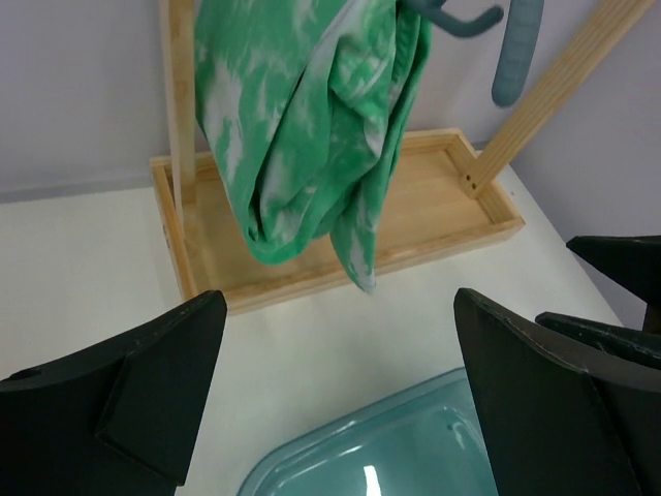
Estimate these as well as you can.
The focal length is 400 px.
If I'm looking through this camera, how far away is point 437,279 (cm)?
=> 64.8 cm.
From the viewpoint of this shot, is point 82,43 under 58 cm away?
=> Yes.
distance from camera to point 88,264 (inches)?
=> 19.9 in.
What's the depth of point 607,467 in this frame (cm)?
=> 6.6 cm.
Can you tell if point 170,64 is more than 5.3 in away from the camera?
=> Yes.
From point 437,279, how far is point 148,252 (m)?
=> 0.431 m.
